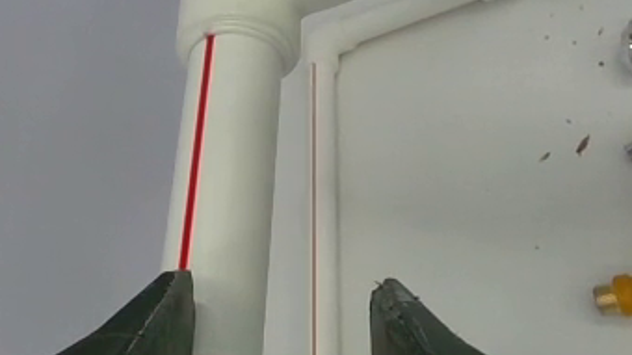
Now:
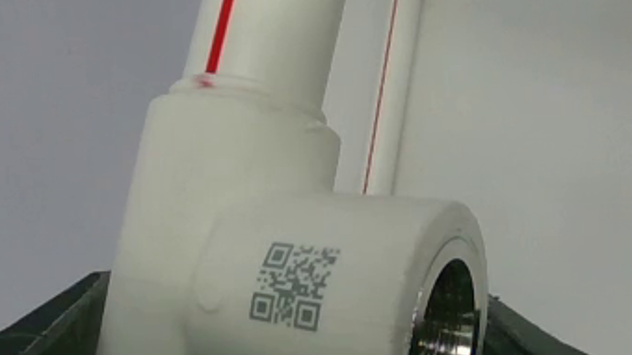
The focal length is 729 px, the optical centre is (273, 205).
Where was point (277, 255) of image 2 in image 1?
moved
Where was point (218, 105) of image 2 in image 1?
moved
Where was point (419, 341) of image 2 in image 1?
on the gripper
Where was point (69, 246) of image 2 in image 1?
out of view
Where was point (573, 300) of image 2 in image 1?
out of view
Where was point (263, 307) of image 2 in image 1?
moved
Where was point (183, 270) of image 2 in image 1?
moved
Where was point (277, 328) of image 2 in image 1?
moved
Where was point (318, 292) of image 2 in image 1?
moved
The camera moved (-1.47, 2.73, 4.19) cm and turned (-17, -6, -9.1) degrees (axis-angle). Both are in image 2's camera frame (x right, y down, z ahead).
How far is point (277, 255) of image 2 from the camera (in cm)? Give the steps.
Match in image 1: it moved, so can't triangulate
Depth ≈ 9.8 cm
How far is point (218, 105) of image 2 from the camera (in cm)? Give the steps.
Match in image 1: it moved, so can't triangulate
Depth ≈ 10.9 cm
